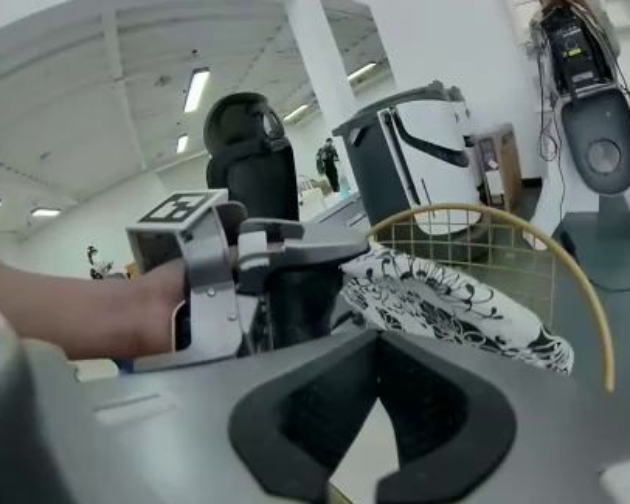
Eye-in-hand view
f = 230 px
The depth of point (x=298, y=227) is 0.187 metres.
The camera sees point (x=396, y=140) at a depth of 1.069 metres.
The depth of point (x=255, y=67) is 2.981 metres.
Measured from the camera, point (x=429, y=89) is 0.923 metres away.
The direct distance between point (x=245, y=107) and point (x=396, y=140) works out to 0.787 metres.
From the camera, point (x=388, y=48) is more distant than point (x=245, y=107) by 1.180 metres.
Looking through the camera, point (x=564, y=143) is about 0.597 metres away.
